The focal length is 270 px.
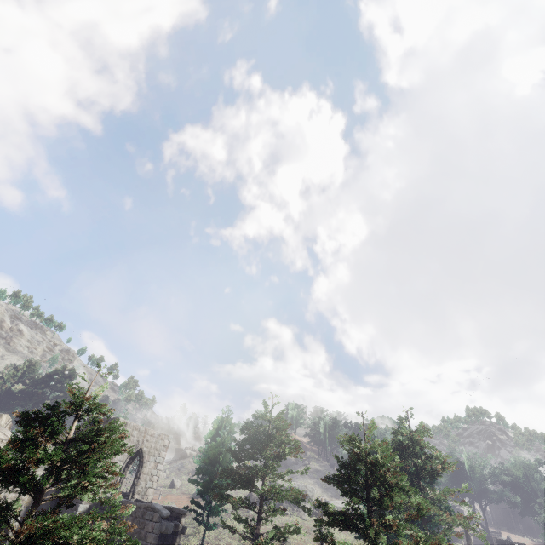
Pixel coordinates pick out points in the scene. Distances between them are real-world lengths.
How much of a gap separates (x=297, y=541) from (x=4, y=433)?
35.3 metres

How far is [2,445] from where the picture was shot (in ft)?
20.3

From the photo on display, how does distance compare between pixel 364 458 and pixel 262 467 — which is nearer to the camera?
pixel 364 458

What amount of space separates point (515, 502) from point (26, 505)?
71414 millimetres

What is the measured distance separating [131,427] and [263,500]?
11451 millimetres

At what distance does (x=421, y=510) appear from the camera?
11.0 metres

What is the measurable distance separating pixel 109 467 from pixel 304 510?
14772 millimetres

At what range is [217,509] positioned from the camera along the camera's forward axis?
72.0 ft

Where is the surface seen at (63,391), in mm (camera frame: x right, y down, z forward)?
(-36082, 20503, 47031)

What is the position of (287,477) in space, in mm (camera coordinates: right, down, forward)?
(3384, 46503, 61875)

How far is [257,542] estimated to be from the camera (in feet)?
48.9

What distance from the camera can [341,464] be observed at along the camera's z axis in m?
12.6

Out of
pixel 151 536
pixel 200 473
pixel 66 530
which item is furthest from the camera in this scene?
pixel 200 473

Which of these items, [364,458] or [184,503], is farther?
[184,503]

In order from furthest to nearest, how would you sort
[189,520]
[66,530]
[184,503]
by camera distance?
[184,503]
[189,520]
[66,530]

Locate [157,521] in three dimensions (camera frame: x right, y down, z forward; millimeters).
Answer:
(-6686, 14432, 15789)

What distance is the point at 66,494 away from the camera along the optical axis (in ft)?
29.0

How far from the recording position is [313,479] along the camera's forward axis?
60.2 m

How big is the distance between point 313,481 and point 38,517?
66.0 m

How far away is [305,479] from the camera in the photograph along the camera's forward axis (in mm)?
58875

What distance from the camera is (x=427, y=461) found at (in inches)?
720

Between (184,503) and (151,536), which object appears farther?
(184,503)

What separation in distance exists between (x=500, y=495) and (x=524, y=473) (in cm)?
817
